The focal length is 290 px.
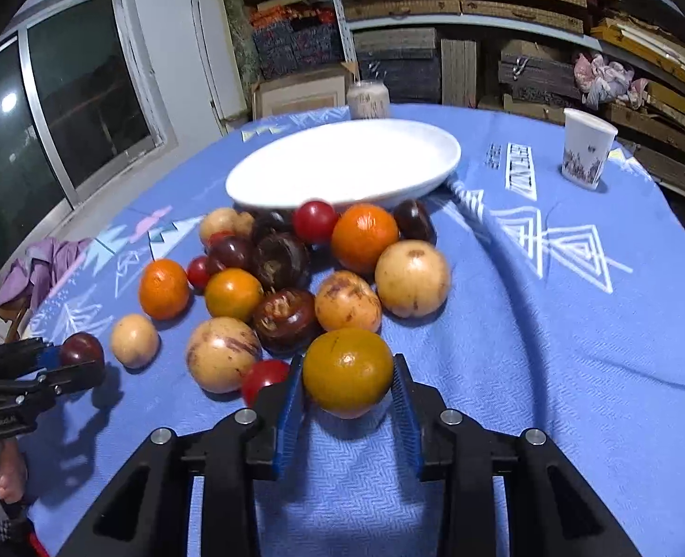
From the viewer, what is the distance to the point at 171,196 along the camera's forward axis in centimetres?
41.5

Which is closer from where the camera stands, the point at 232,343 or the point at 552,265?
the point at 232,343

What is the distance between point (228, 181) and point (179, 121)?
1.303m

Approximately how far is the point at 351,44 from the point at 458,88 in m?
0.553

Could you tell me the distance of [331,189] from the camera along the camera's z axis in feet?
0.942

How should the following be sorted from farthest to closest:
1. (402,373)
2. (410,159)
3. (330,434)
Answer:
(410,159)
(330,434)
(402,373)

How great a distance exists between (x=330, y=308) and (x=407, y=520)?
0.109 meters

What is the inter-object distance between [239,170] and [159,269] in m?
0.178

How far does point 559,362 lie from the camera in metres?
0.104

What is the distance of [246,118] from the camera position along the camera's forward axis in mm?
1465

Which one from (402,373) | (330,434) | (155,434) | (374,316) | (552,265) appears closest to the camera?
(155,434)

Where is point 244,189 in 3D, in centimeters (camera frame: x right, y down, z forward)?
(-10.7, -9.8, 29.3)

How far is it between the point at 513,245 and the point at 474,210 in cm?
5.0

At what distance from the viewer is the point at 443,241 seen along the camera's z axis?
0.209m

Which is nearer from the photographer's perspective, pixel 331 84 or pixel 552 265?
pixel 552 265

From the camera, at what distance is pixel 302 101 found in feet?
4.161

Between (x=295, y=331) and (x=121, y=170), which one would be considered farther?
(x=121, y=170)

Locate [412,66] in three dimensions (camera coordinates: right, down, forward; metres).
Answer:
(0.312, -0.975, 1.034)

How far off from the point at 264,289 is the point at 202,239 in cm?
11.3

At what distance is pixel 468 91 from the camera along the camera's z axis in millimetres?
1017

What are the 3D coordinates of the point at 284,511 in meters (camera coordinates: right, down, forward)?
(-0.027, 0.105, 0.098)

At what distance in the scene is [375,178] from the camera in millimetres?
288

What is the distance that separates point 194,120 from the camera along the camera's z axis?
120.4 centimetres
